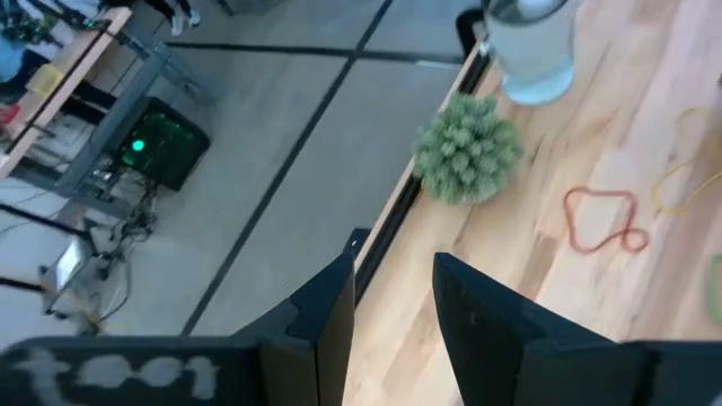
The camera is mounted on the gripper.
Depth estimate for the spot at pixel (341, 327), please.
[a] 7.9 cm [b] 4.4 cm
[a]
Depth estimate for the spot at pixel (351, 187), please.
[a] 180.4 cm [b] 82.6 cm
[a]
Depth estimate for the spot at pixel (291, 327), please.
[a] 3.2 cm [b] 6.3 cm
[b]
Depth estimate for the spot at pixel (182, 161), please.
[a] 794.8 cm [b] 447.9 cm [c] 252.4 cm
[c]
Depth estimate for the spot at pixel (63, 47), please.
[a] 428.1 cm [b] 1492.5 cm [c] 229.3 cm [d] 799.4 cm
[c]
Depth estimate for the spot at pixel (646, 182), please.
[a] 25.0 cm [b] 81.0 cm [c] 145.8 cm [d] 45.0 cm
[d]
